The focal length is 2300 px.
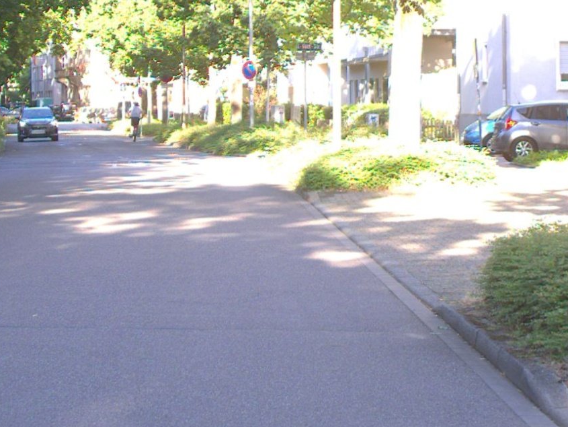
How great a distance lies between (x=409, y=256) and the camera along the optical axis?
2344cm

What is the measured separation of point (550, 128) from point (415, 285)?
38.5m

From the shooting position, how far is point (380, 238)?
1028 inches

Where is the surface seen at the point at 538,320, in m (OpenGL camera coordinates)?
(1.58, -0.66, -14.38)

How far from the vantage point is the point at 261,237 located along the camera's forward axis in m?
26.3

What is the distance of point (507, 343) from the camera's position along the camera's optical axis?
1464cm

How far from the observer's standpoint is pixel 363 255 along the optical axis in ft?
77.7

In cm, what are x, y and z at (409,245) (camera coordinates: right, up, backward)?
(136, -34, -2483)

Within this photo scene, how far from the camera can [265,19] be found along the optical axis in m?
76.0

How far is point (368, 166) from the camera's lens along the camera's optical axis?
122 feet

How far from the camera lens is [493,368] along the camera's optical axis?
14.3 metres

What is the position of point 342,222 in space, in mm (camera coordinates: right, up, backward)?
(749, -119, -29480)

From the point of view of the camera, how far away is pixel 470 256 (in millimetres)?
23200

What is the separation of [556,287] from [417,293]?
215 inches

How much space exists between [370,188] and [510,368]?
880 inches
